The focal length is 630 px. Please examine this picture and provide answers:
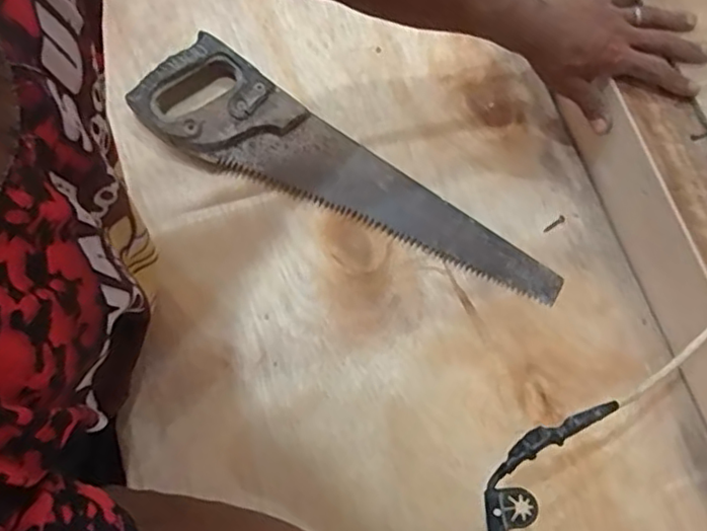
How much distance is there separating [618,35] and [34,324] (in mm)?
511

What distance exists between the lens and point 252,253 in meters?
0.611

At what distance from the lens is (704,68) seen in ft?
1.832

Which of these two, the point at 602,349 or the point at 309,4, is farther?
the point at 309,4

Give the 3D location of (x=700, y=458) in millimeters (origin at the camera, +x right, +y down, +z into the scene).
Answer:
(310, 173, 559)

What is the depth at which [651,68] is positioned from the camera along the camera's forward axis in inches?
21.54

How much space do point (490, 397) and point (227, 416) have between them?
0.791 feet

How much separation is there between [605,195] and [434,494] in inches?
12.97

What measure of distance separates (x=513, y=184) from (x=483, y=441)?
253mm

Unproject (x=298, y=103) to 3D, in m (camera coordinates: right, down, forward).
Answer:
(-0.056, -0.163, 0.631)

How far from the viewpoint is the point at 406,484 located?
1.810ft

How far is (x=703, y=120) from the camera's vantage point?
0.554 meters

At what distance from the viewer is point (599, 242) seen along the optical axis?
2.014ft

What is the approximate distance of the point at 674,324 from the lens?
57.1cm

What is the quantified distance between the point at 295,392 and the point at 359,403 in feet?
0.196

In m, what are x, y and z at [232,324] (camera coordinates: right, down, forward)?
(-0.115, 0.056, 0.595)

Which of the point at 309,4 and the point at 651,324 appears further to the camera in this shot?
the point at 309,4

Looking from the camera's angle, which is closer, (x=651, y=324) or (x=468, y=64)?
(x=651, y=324)

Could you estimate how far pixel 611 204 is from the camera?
24.04 inches

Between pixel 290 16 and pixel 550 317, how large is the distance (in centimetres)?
41.8

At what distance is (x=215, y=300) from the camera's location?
60.1 cm
